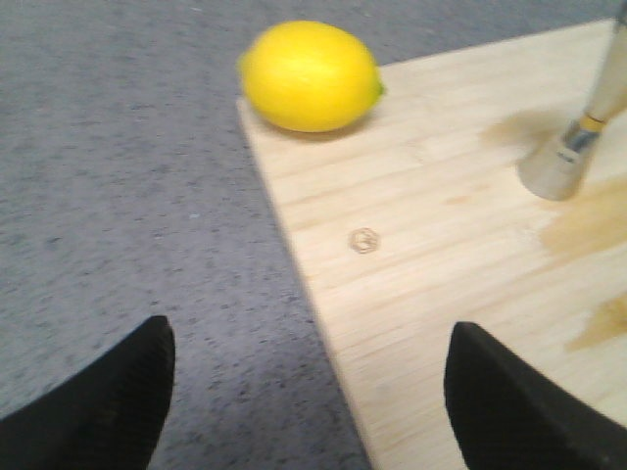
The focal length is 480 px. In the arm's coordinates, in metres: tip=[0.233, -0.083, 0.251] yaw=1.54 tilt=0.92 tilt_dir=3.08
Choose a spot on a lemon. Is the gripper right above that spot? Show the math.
Lemon: at (310, 75)
Going straight down, the gripper lands at: (292, 438)
Error right in the image ≈ 0.002 m
Error up in the image ≈ 0.177 m
Image right, in the arm's axes = (cos(yaw), sin(yaw)) = (cos(1.54), sin(1.54)) = (0.031, 1.000)
Image up, in the arm's axes = (-sin(yaw), cos(yaw)) = (-1.000, 0.031)
Move = error right × image right + error up × image up = 0.002 × (0.031, 1.000) + 0.177 × (-1.000, 0.031) = (-0.177, 0.007) m
Goal = tip + move = (0.233, -0.083) + (-0.177, 0.007) = (0.056, -0.076) m
Distance to move = √((-0.177)² + 0.007²) = 0.177 m
Lined up (within 0.02 m)? 0.177 ≥ 0.02, so no
